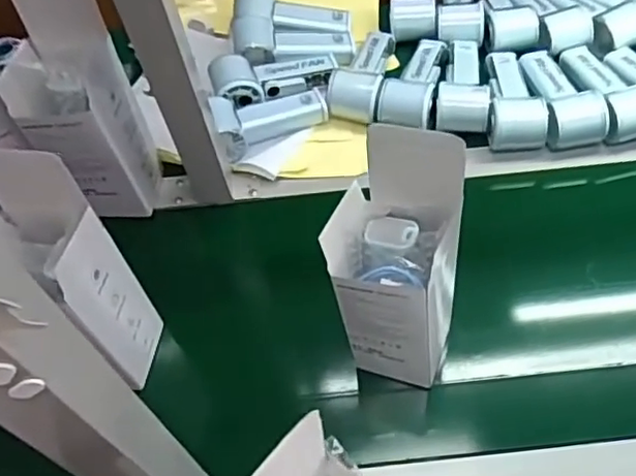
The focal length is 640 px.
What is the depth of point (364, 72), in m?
0.753
